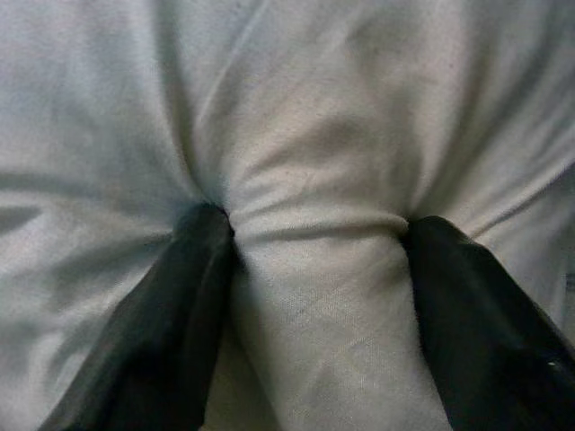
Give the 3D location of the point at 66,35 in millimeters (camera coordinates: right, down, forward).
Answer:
(-45, -36, 76)

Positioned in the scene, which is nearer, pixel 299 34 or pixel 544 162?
pixel 299 34

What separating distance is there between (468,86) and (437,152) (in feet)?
0.053

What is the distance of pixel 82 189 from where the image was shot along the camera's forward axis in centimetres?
8.4

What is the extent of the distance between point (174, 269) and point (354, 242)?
0.126 ft

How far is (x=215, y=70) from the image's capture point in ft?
0.254

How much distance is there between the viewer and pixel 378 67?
82 mm

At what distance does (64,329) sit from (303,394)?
0.190ft

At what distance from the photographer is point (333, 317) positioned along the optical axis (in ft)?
0.263

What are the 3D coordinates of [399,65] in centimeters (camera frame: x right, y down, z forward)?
(2.5, -3.3, 8.3)

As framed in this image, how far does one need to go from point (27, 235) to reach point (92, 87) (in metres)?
0.037

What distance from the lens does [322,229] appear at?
8.1 cm

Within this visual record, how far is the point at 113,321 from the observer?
0.201 feet

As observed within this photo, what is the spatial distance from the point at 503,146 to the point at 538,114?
0.012 m

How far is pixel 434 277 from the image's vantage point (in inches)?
3.11

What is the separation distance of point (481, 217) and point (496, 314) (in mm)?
42

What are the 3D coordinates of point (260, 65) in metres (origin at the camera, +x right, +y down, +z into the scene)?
(-0.006, -0.031, 0.077)

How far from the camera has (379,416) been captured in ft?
0.263

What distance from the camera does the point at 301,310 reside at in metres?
0.081

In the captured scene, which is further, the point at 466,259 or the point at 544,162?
the point at 544,162
